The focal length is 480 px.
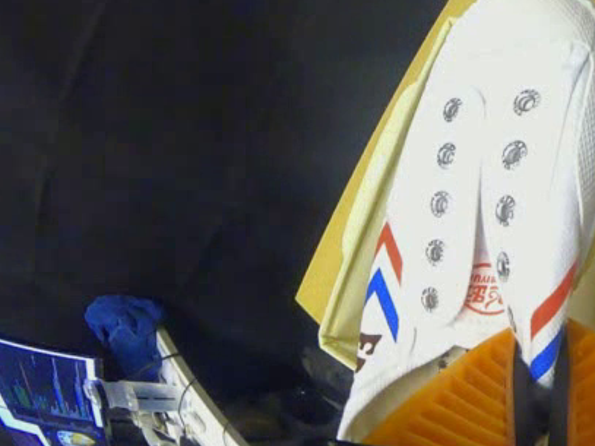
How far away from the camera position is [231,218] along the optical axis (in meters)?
1.04

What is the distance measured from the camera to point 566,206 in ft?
0.36

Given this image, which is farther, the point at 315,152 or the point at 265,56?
the point at 315,152

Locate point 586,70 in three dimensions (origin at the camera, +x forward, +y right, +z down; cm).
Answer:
(10.8, 7.8, -4.8)

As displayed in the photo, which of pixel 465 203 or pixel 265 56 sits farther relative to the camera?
pixel 265 56

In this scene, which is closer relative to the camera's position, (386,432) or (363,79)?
(386,432)

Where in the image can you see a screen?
(29, 383)

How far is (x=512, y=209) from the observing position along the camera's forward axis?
0.404 ft

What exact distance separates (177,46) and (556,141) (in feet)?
2.58

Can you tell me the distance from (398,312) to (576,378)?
0.235 feet

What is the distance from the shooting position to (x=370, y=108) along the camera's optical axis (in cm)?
99.5

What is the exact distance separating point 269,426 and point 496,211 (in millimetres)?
1452

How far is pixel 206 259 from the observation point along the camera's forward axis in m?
1.08

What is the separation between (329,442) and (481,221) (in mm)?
89

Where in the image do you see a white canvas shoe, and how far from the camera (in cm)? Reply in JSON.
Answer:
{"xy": [497, 180], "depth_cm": 12.9}

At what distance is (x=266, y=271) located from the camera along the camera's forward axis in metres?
1.17

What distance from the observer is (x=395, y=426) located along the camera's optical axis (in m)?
0.10

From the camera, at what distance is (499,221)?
0.13 metres

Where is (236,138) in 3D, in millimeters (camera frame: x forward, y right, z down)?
(929, -126, -176)
